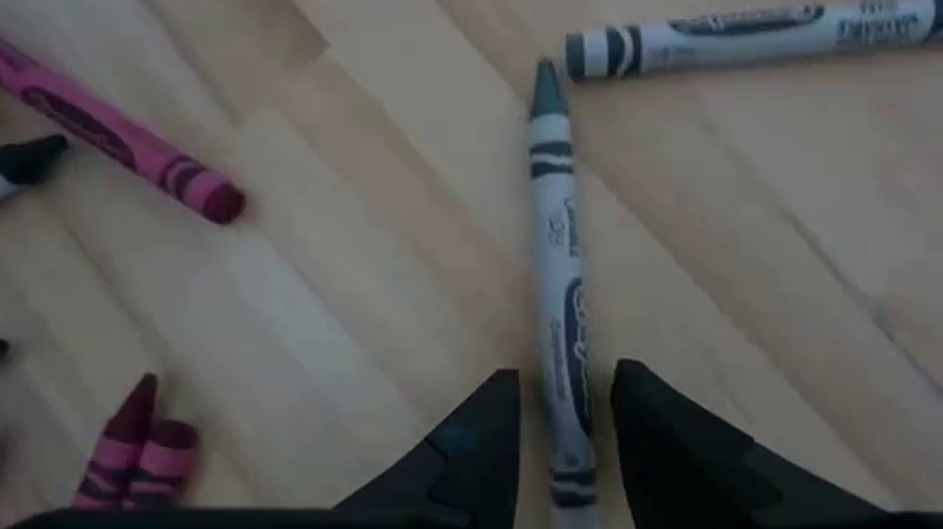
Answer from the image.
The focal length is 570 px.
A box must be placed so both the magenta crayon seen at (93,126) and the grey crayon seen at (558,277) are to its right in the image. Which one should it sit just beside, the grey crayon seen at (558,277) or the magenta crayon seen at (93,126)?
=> The magenta crayon
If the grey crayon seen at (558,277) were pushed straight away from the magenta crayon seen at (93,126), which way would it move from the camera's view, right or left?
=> Right
